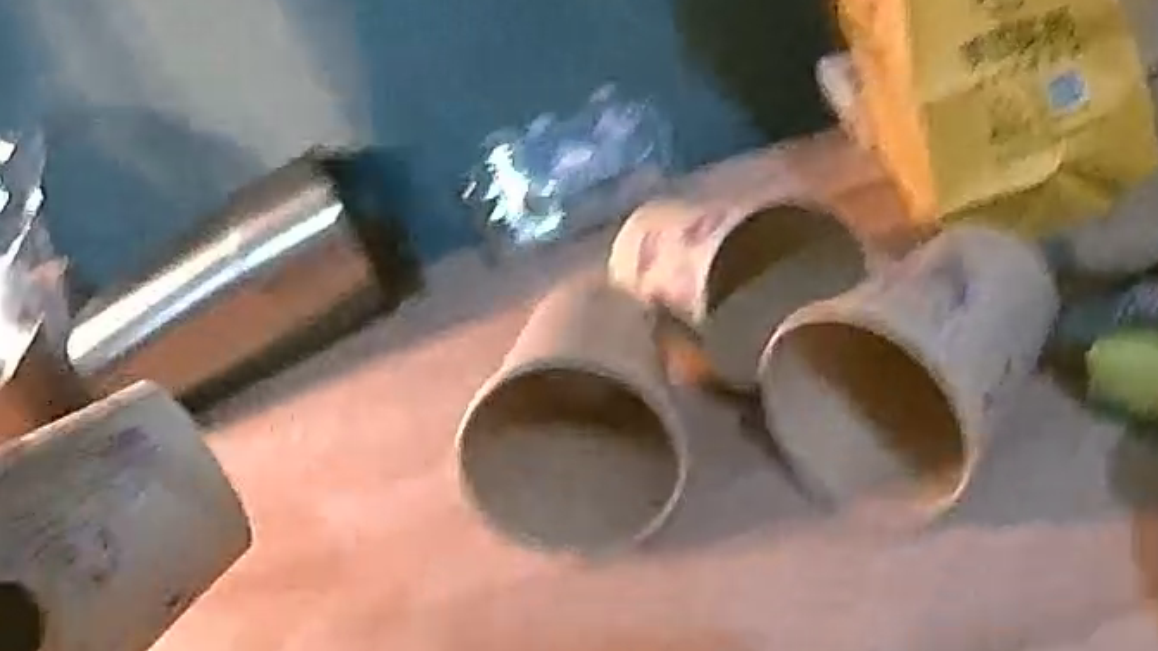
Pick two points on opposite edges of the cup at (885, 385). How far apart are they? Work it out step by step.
Physical span ≈ 9.7 cm
Edges: (823, 495), (976, 226)
Span in pixels = sqrt((976 - 823)^2 + (495 - 226)^2) = 309 px
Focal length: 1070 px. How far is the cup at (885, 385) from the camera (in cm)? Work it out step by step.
Distance from the camera = focal length * physical span / span in pixels = 1070 * 9.7 / 309 = 33.6 cm
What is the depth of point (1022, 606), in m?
0.274
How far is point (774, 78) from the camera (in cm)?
54.9
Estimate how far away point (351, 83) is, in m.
0.508
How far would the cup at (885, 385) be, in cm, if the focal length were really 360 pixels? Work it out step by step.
Distance from the camera = focal length * physical span / span in pixels = 360 * 9.7 / 309 = 11.3 cm
